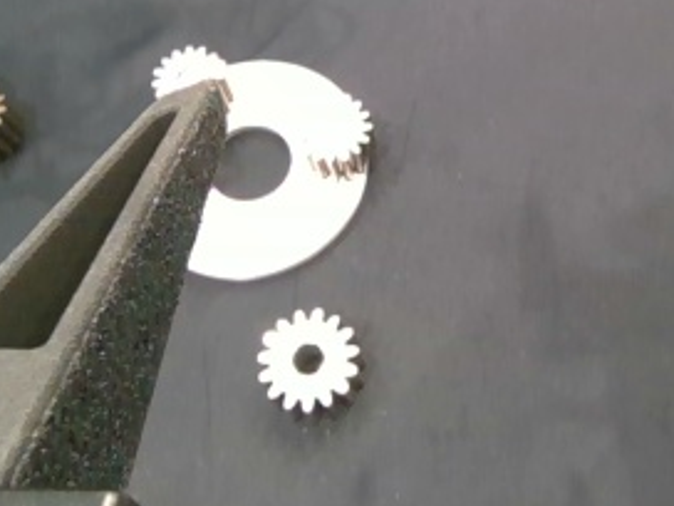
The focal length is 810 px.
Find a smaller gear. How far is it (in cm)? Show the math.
Pixel: (310, 363)
Opposite edges: (301, 310), (315, 411)
Apparent span = √((315 − 301)² + (411 − 310)²) = 102 px
True span ≈ 5.2 cm
Depth = focal length × true span / apparent span = 810 × 5.2 / 102 = 41.3 cm
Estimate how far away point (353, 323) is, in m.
0.438
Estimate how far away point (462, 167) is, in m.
0.480
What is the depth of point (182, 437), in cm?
41.2
